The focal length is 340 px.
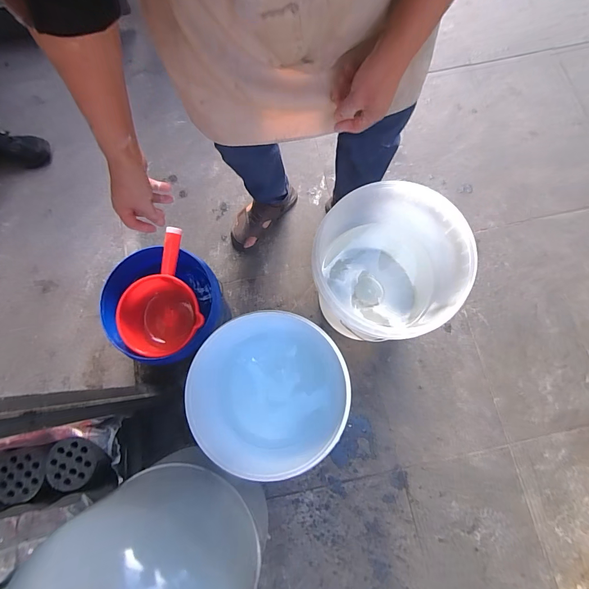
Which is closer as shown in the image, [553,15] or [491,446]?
[491,446]

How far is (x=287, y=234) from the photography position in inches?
41.77

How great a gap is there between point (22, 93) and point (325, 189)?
3.596 ft

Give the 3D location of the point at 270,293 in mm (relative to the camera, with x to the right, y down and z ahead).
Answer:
(-73, -3, 1013)

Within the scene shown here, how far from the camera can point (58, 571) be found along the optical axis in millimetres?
427

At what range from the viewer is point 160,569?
1.519 ft

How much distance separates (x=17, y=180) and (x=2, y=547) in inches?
40.12

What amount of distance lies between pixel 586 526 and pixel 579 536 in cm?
3.2

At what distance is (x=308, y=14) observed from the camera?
397 millimetres

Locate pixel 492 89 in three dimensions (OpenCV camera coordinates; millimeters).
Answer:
(686, -709, 1171)

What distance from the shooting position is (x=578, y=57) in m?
1.189

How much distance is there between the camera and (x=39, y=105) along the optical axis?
3.757 feet

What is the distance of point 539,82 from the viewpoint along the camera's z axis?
3.816 ft

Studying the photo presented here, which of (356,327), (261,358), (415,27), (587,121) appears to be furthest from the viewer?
(587,121)

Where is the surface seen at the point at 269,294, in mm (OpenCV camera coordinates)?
(-75, -1, 1012)

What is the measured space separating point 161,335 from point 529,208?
112.7cm

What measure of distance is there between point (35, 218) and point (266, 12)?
1033 mm

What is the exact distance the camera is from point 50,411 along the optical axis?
1.472 feet

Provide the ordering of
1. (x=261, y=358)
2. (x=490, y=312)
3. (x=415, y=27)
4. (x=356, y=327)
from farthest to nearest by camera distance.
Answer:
(x=490, y=312) > (x=261, y=358) > (x=356, y=327) > (x=415, y=27)

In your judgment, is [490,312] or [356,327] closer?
[356,327]

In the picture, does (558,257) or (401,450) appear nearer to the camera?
(401,450)

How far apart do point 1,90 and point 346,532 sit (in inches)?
69.73

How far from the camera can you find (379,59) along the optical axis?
43.9cm
